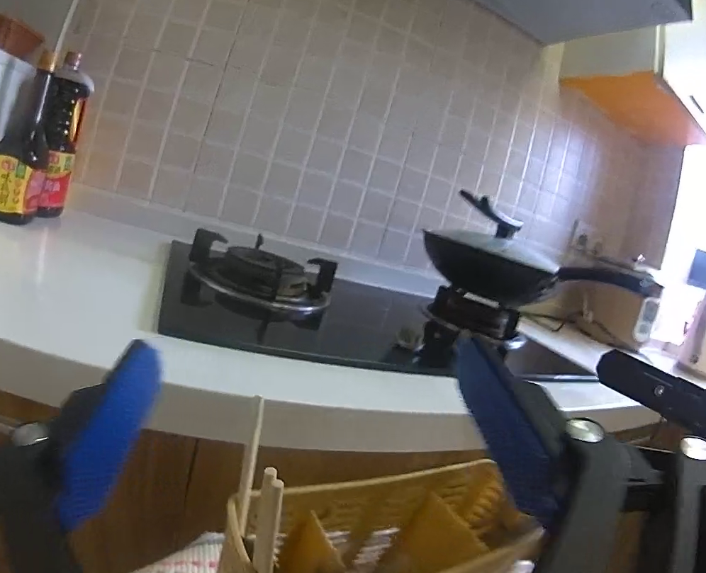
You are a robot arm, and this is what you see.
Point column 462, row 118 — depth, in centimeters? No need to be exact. 100 cm or so.
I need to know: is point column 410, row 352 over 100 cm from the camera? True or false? False
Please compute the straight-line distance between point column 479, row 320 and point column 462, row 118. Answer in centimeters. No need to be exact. My estimate is 52 cm.
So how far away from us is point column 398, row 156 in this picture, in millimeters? It's about 963 mm away.
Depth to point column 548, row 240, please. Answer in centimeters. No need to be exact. Somewhere near 121 cm.
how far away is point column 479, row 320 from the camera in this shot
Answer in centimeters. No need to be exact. Estimated at 78 cm.
